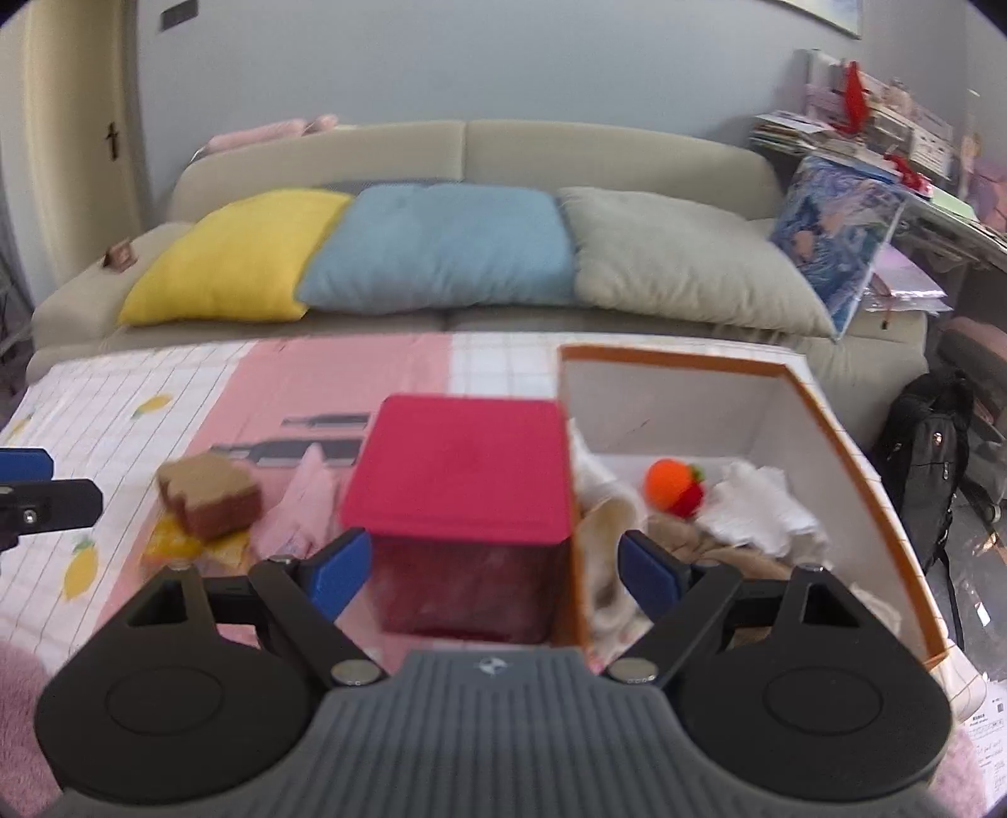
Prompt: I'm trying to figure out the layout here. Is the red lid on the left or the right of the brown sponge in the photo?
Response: Right.

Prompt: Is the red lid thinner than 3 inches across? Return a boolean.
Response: False

